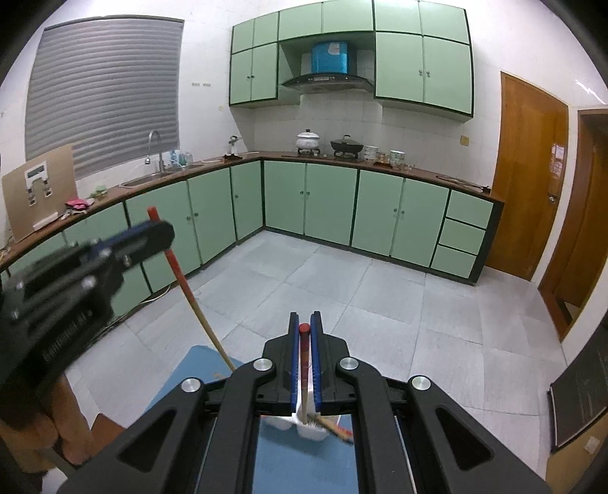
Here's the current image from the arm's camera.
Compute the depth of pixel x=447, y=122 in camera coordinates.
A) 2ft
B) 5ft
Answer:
B)
